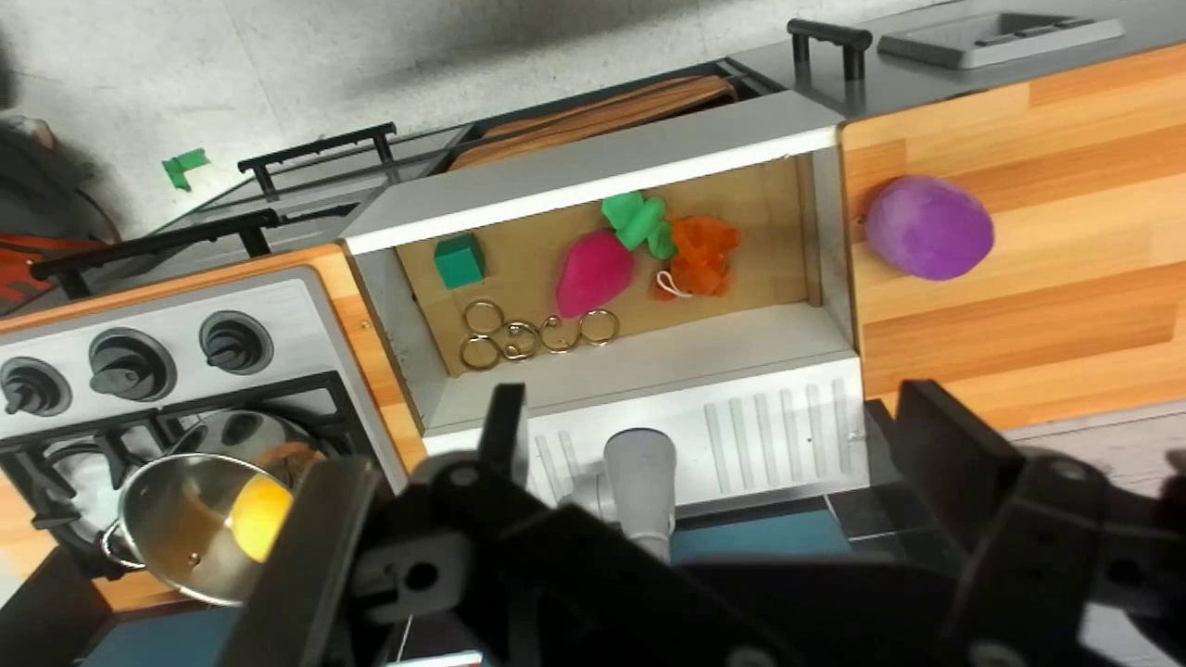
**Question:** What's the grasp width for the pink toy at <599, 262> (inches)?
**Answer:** 2.7 in

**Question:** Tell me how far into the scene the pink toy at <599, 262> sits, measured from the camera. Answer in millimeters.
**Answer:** 519 mm

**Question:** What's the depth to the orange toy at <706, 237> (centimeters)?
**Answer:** 51.3 cm

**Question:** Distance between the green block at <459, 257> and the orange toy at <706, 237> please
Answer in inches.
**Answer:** 7.5 in

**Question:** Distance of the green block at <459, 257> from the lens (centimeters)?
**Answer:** 52.9 cm

